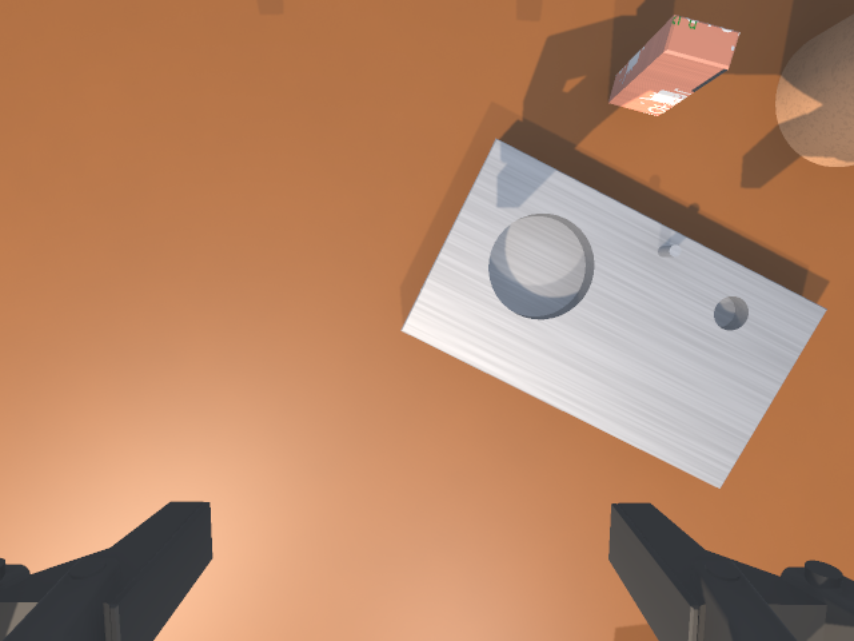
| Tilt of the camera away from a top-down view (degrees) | 7 |
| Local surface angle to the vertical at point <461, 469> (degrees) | 90 |
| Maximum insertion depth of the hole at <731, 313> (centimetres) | 1 |
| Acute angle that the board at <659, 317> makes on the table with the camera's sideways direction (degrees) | 27 |
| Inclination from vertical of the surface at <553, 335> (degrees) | 90 |
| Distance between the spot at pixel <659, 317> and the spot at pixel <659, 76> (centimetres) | 9 |
